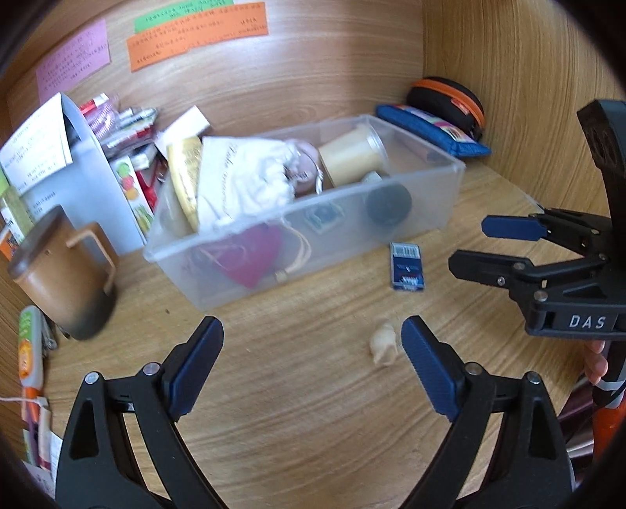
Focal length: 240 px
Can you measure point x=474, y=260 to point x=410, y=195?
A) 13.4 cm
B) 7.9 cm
B) 7.9 cm
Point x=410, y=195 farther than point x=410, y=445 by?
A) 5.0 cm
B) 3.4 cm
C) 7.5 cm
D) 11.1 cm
C) 7.5 cm
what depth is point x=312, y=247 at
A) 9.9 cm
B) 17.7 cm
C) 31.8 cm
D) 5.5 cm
B) 17.7 cm
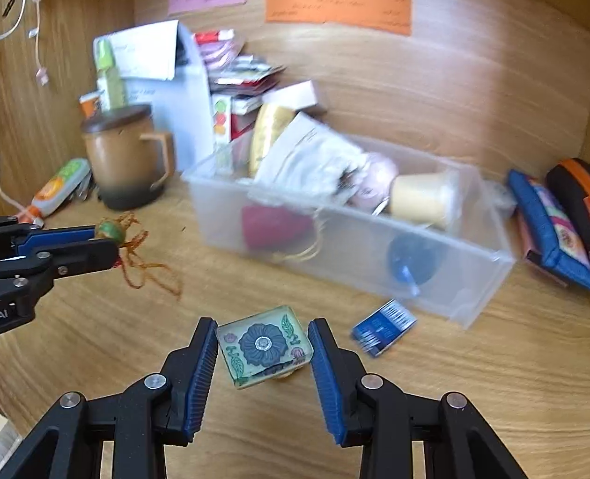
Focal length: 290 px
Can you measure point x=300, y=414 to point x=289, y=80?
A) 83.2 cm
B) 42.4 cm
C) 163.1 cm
B) 42.4 cm
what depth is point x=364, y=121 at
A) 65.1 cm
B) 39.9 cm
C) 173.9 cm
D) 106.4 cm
B) 39.9 cm
